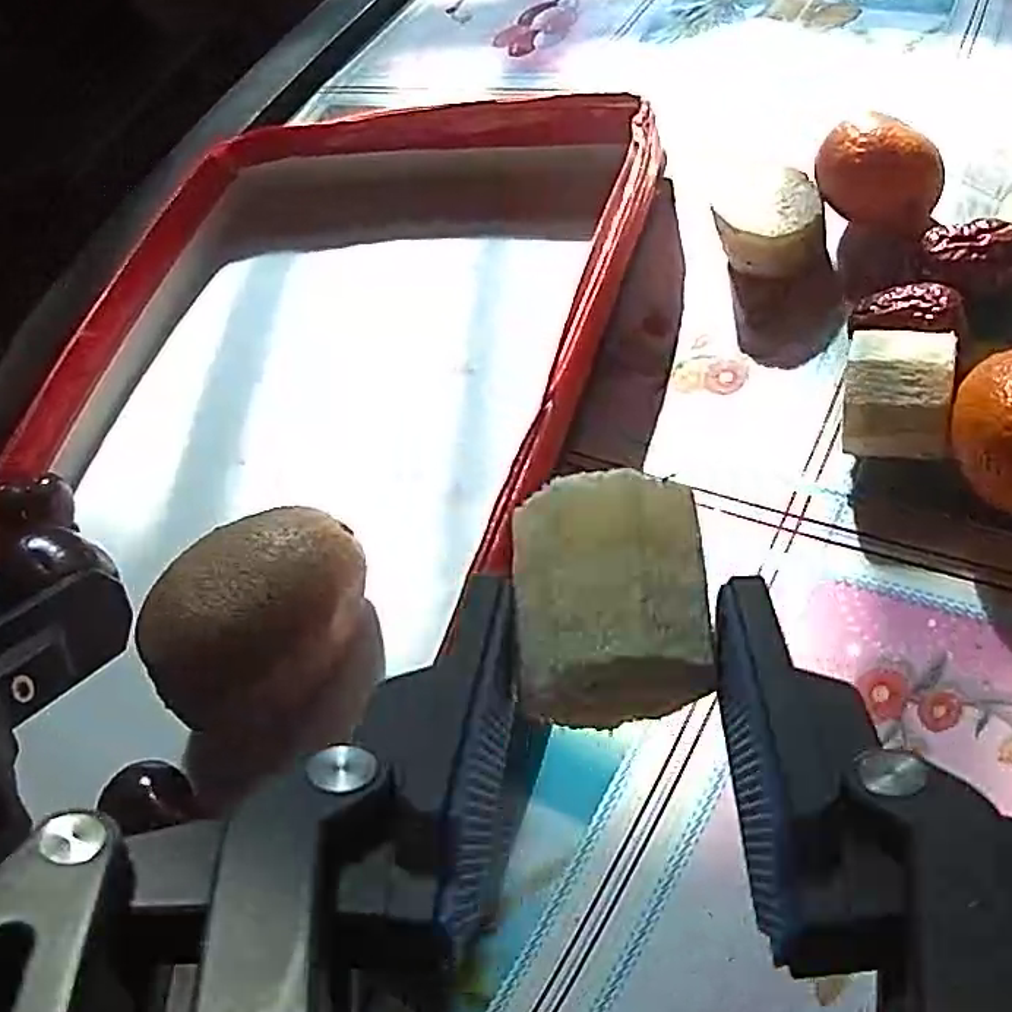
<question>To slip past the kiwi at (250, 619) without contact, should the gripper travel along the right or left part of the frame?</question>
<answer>right</answer>
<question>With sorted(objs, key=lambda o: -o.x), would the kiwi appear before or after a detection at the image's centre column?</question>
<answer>after</answer>
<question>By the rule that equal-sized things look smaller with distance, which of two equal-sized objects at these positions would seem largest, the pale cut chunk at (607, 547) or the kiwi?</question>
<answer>the pale cut chunk</answer>
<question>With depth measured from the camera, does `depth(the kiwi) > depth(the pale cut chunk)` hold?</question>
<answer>yes</answer>
